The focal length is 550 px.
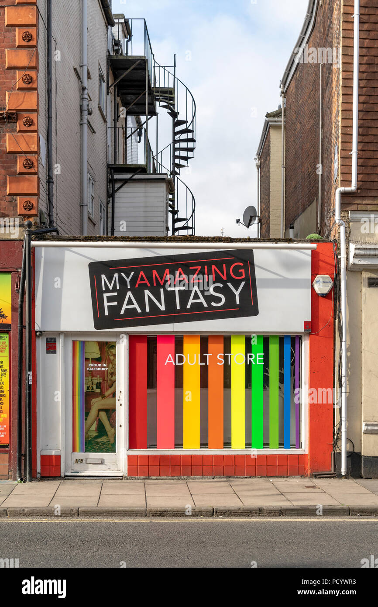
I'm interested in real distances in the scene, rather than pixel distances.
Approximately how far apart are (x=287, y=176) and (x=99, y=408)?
1095 cm

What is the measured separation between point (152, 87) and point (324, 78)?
8531 mm

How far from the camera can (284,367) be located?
10.5 m

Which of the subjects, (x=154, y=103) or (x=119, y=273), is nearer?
(x=119, y=273)

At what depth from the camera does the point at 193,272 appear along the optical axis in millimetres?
10273

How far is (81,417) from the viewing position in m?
10.2

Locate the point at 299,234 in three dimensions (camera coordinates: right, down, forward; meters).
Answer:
(3.14, -1.97, 15.77)

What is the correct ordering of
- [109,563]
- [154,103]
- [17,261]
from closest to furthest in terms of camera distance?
[109,563] < [17,261] < [154,103]

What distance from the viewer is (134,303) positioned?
33.6 ft

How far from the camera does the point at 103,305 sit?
10.2m

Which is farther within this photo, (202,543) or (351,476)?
(351,476)

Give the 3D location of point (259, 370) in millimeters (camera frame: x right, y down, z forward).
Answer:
(1318, 1252, 10414)

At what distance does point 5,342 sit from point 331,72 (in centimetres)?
827

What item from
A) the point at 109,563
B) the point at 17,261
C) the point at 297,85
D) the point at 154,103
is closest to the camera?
the point at 109,563

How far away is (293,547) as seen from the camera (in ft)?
22.7

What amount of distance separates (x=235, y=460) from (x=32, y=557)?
461 cm

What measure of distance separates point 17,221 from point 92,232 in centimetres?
567

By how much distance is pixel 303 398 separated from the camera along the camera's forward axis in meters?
10.4

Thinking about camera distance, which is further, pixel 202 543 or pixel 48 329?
pixel 48 329

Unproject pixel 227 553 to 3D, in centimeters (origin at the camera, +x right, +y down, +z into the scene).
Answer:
(47, 302, 668)

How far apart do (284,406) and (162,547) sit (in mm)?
4323

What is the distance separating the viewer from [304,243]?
33.9 feet

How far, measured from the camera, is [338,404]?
1029cm
